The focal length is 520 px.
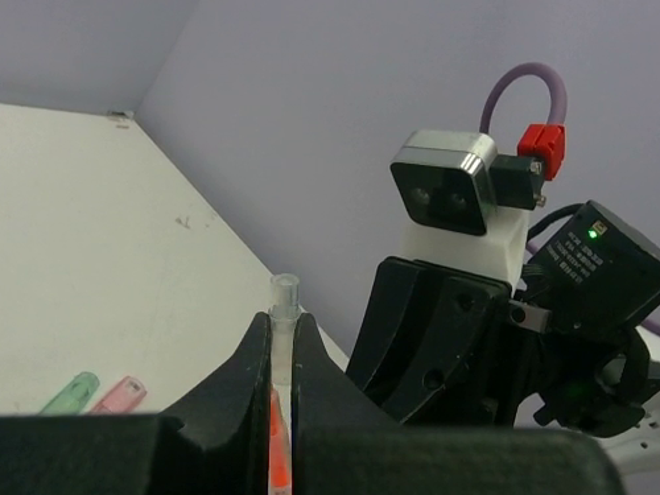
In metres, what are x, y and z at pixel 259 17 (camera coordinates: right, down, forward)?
(-0.114, -0.367, 0.831)

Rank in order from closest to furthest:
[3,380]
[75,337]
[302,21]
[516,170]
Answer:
[516,170] < [3,380] < [75,337] < [302,21]

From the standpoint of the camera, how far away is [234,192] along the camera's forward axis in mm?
885

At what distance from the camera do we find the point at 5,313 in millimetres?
460

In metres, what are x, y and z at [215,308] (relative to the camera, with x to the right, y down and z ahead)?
(-0.150, 0.080, 0.668)

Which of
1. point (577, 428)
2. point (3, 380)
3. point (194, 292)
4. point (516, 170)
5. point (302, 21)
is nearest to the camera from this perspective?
point (516, 170)

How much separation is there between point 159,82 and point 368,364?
85.7 centimetres

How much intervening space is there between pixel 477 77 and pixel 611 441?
0.475 metres

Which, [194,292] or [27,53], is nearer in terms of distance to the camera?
[194,292]

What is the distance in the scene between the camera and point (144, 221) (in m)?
0.710

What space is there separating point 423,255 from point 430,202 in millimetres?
27

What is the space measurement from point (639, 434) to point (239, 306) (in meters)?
0.478

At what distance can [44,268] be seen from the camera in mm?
529

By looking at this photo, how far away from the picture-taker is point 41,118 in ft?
2.402

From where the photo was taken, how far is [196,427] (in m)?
0.070

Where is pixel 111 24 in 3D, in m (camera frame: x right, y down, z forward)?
(-0.332, -0.338, 0.776)

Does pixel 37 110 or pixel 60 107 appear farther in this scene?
pixel 60 107

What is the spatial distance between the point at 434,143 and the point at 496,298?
2.76 inches

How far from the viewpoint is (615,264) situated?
25.2 cm

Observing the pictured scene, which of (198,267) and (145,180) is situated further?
(145,180)

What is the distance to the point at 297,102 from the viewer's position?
820mm

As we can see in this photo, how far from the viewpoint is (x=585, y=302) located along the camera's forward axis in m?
0.261

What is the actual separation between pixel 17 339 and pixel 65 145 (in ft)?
1.197
